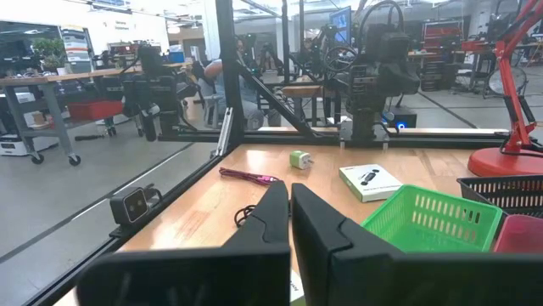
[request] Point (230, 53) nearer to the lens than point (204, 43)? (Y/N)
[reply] Y
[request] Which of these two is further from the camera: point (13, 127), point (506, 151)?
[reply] point (13, 127)
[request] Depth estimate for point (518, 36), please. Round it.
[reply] 22 in
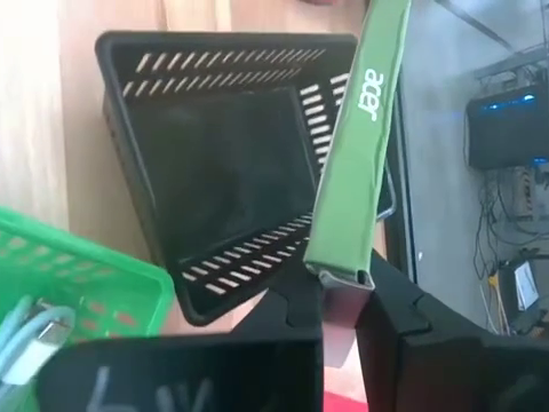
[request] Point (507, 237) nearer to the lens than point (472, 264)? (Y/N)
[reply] N
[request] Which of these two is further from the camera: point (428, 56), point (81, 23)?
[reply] point (428, 56)
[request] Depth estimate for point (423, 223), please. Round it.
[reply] 80 in
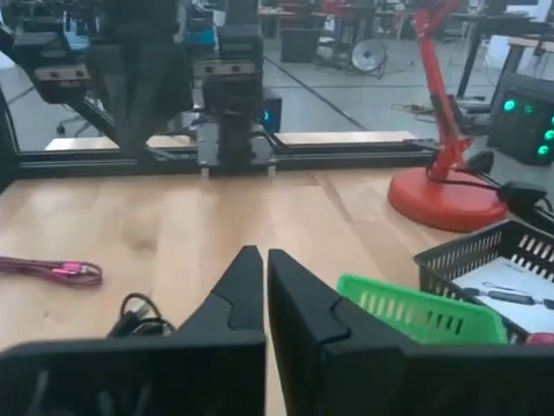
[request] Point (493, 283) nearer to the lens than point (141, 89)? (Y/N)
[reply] N
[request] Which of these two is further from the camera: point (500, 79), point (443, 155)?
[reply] point (500, 79)
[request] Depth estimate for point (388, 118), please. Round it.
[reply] 140 in
